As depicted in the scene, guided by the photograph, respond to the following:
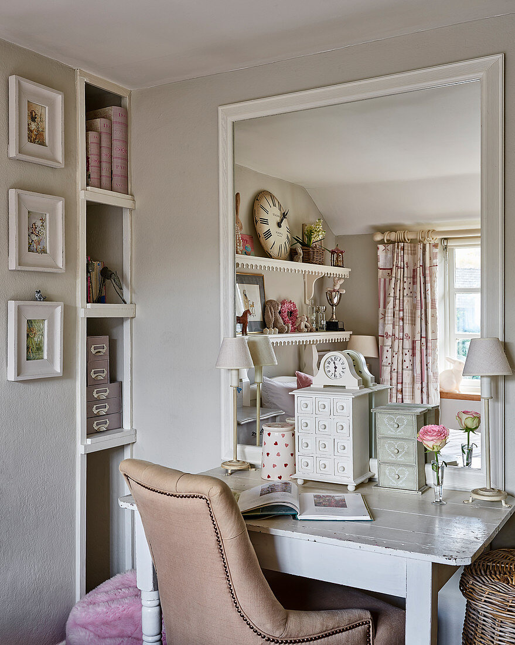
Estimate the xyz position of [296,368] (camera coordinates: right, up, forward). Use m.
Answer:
(0.15, -0.18, 2.45)

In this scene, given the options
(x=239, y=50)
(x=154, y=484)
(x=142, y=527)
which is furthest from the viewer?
(x=239, y=50)

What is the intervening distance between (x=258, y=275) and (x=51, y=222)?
2.88ft

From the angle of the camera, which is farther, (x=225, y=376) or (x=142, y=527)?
(x=225, y=376)

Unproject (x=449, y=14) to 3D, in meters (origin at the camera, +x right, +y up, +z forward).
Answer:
(0.65, 1.04, 2.09)

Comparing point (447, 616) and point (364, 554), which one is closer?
point (364, 554)

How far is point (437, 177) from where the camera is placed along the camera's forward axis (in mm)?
2217

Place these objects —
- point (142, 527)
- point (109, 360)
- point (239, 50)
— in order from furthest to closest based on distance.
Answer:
1. point (109, 360)
2. point (239, 50)
3. point (142, 527)

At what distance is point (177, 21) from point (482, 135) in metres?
1.13

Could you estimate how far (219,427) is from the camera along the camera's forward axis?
2.66 meters

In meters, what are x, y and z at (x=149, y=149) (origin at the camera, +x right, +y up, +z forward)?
(-0.50, 0.80, 2.85)

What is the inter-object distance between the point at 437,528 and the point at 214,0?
1779 millimetres

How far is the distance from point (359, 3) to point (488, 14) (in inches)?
17.8

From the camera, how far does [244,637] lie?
1619mm

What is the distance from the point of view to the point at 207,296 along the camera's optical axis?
269 centimetres

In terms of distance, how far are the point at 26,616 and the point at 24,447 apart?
0.67 metres

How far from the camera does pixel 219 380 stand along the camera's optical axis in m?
2.65

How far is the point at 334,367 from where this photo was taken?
2.30m

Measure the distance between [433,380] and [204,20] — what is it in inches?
59.3

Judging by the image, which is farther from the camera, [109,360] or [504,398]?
[109,360]

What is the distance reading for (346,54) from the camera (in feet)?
7.75

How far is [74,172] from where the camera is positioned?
104 inches

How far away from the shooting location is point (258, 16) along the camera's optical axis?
2.11 meters
